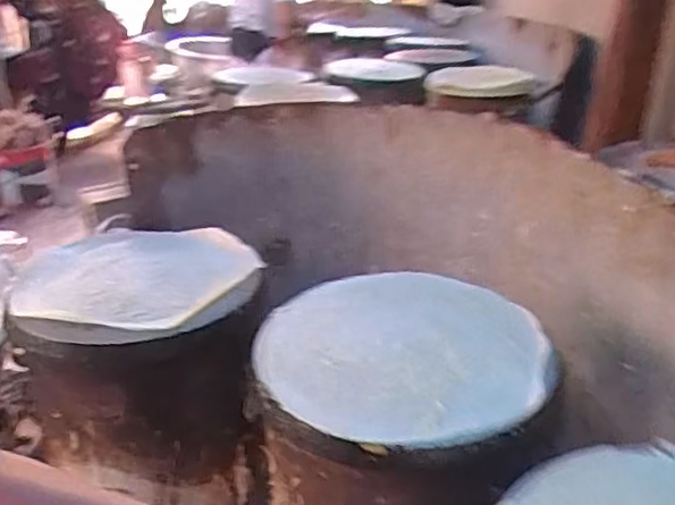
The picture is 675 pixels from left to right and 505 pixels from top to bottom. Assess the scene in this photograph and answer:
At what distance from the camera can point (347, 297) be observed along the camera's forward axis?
95.1cm

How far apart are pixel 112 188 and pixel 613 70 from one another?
1849 mm

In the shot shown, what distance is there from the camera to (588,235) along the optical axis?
1.09 meters

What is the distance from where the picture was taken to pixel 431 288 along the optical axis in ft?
3.15

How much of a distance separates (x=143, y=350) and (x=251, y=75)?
1719 millimetres

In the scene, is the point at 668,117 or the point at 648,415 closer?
the point at 648,415

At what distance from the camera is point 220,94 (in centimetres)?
256.3

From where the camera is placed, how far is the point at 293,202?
5.045ft

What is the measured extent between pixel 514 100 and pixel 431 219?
1.01 metres

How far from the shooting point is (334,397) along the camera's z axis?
760 millimetres

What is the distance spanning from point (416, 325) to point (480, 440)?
21.0cm

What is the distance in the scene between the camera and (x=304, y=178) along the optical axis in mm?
1492

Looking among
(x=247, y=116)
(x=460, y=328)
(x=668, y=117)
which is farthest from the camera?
(x=668, y=117)

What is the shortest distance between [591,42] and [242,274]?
5.289 ft

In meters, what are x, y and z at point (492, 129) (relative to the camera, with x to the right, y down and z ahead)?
(0.289, -0.228, 1.249)

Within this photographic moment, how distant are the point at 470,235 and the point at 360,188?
0.26 metres

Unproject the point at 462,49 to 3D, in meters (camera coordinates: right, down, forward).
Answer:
(0.525, -0.854, 2.824)

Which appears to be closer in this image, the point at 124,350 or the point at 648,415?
the point at 124,350

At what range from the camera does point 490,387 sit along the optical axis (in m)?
0.76

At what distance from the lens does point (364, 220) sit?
1.52 metres

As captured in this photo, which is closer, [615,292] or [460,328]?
[460,328]

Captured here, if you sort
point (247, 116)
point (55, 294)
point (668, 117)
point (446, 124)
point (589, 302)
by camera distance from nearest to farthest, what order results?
point (55, 294)
point (589, 302)
point (446, 124)
point (247, 116)
point (668, 117)

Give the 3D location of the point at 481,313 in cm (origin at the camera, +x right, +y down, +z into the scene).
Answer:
(19.4, 8.3, 90.5)
